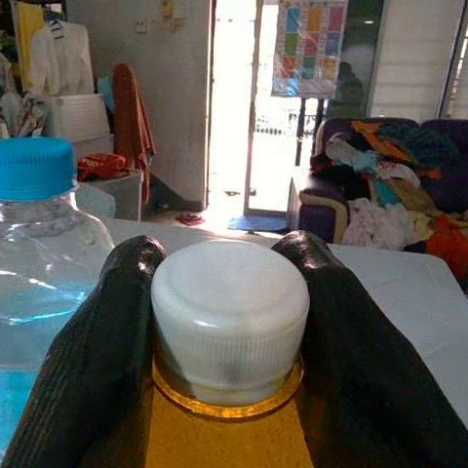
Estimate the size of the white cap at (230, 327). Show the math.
True size: about 3.0 cm
Edges: (230, 241), (230, 406)
Size in pixels = 406 - 241 = 165 px
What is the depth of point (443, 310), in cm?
45.2
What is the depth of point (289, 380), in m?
0.07
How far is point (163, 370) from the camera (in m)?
0.07
